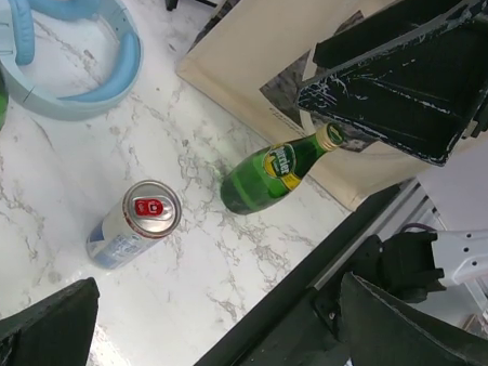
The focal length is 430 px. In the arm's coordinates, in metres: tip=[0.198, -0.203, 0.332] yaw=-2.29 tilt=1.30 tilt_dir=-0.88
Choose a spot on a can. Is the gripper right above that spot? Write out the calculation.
Can: at (146, 214)
Where the gripper would land: (54, 357)
Offset right in the image ~ 0.037 m
Offset up in the image ~ 0.108 m
Image right, in the arm's axes = (cos(yaw), sin(yaw)) = (cos(-2.29), sin(-2.29)) = (-0.659, -0.752)
Image up, in the arm's axes = (-sin(yaw), cos(yaw)) = (0.752, -0.659)
Move = offset right * image right + offset up * image up = 0.037 * (-0.659, -0.752) + 0.108 * (0.752, -0.659) = (0.057, -0.099) m
Target = tip + move = (0.198, -0.203) + (0.057, -0.099) = (0.255, -0.302) m
Distance to move = sqrt(0.057**2 + (-0.099)**2) = 0.114 m
Lined up (within 0.02 m)? 0.114 >= 0.02, so no
